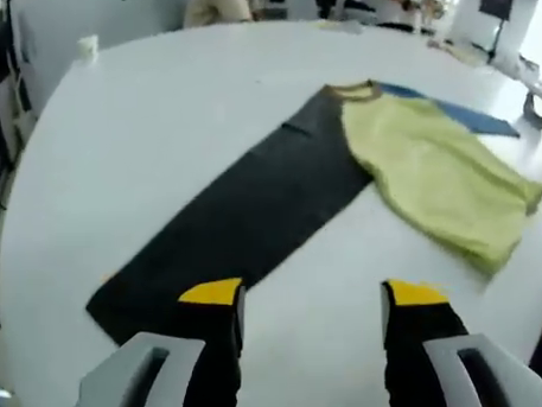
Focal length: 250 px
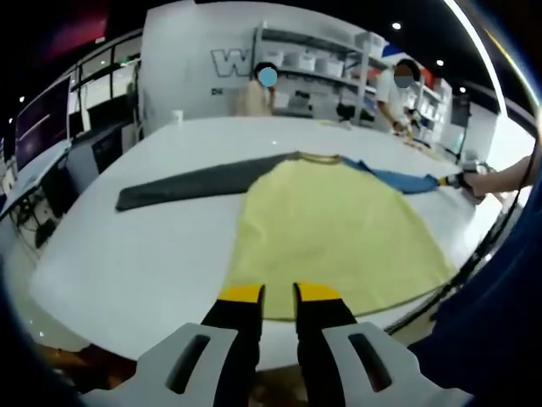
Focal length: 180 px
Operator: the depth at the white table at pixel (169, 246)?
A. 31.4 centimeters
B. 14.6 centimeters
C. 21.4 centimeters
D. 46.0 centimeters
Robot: C
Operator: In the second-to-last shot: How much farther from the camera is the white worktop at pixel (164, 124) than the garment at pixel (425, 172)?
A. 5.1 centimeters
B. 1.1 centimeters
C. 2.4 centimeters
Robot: A
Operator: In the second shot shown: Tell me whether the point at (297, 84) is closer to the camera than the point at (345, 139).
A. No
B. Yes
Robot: A
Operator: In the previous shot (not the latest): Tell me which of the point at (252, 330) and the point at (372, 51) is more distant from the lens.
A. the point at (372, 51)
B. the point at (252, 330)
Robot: A
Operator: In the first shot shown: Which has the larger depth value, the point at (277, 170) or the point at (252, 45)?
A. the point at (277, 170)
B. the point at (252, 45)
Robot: B
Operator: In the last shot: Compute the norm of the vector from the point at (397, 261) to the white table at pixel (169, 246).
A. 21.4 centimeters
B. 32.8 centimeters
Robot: B
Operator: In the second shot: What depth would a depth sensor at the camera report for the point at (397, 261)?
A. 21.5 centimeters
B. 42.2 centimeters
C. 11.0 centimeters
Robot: A
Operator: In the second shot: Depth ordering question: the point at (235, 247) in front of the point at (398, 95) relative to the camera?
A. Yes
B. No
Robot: A
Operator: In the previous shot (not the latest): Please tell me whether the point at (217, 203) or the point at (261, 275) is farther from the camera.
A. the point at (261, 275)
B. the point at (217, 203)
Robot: B
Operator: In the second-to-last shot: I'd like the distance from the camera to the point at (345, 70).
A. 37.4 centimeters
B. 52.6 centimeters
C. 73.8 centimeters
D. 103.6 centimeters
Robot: B
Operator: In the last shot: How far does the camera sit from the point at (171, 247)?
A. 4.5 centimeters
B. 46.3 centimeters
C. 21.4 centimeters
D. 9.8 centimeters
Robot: C
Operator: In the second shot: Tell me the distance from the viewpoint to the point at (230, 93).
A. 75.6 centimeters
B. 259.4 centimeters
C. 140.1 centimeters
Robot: C
